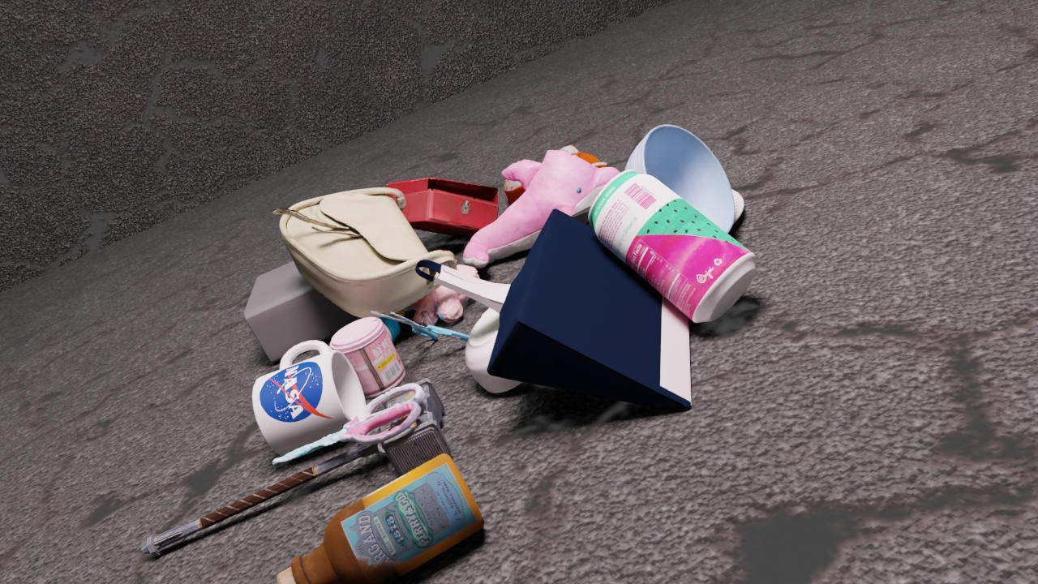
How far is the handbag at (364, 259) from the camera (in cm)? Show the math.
Edges: (319, 196), (411, 305)
Actual size parallel to the image plane: about 18.9 cm
Size in the image = sqrt((411 - 319)^2 + (305 - 196)^2) = 143 px
Focal length: about 740 px
Distance from the camera = focal length * actual size / size in the image = 740 * 18.9 / 143 = 97.8 cm
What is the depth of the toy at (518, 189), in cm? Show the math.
Edges: (506, 200), (605, 161)
Actual size parallel to the image plane: about 17.6 cm
Size in the image = sqrt((605 - 506)^2 + (200 - 161)^2) = 106 px
Distance from the camera = focal length * actual size / size in the image = 740 * 17.6 / 106 = 122.9 cm
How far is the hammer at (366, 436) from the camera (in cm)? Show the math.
Edges: (144, 542), (445, 411)
Actual size parallel to the image plane: about 32.4 cm
Size in the image = sqrt((445 - 144)^2 + (542 - 411)^2) = 328 px
Distance from the camera = focal length * actual size / size in the image = 740 * 32.4 / 328 = 73.1 cm
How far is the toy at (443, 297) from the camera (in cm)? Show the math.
Edges: (417, 322), (476, 269)
Actual size parallel to the image plane: about 10.7 cm
Size in the image = sqrt((476 - 417)^2 + (322 - 269)^2) = 79 px
Distance from the camera = focal length * actual size / size in the image = 740 * 10.7 / 79 = 100.2 cm
